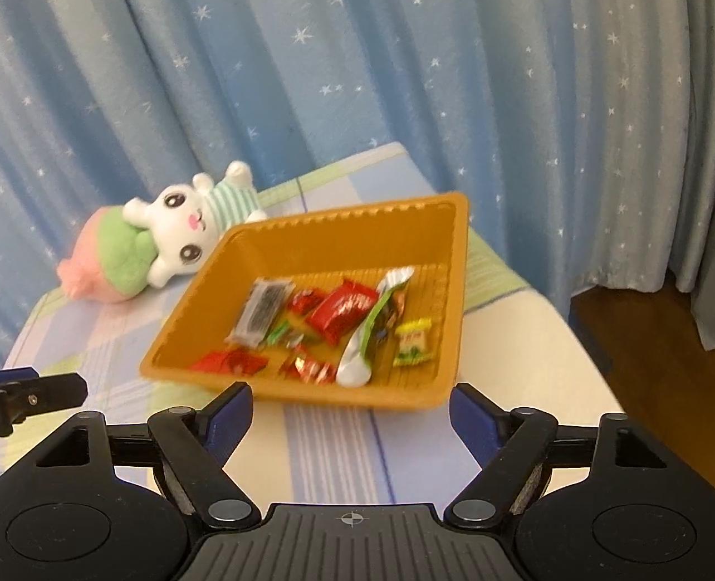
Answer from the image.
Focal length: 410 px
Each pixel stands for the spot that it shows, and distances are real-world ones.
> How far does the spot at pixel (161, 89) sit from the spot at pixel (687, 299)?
154.8 cm.
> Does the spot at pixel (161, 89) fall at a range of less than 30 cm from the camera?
No.
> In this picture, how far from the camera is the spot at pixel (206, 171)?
68.7 cm.
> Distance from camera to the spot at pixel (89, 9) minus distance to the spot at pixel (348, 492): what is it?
15.2 cm.
